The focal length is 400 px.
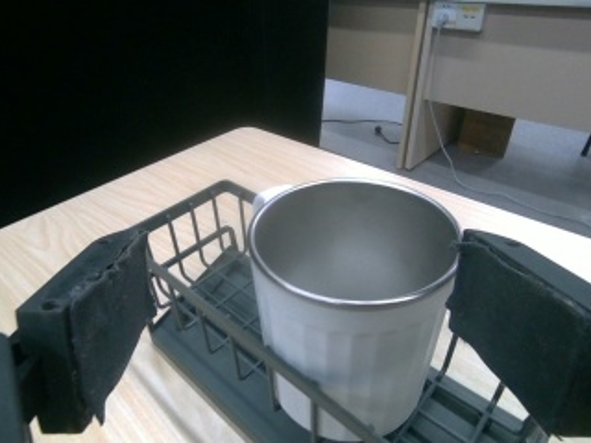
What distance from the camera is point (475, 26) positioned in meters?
1.408

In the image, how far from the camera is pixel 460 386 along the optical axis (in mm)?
231

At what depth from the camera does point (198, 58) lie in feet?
3.810

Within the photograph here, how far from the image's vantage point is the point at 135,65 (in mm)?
999

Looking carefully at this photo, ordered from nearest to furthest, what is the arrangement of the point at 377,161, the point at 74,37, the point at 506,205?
the point at 74,37 < the point at 506,205 < the point at 377,161

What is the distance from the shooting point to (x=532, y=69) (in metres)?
1.376

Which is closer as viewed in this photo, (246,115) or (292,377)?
(292,377)

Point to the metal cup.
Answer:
[353,296]

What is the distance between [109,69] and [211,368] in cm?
92.0

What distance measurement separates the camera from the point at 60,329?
5.9cm

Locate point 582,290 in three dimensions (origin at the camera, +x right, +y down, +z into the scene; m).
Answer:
(0.049, 0.012, 0.072)

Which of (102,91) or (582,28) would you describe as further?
(582,28)

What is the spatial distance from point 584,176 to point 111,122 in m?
1.878

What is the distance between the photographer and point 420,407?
0.222m

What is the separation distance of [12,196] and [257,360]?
861 mm

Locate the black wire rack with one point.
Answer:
(196, 250)

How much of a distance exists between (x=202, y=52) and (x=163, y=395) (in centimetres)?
111.1

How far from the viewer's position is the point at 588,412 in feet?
0.234

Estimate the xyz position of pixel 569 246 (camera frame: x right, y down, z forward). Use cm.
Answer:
(25.4, 2.3, 39.3)
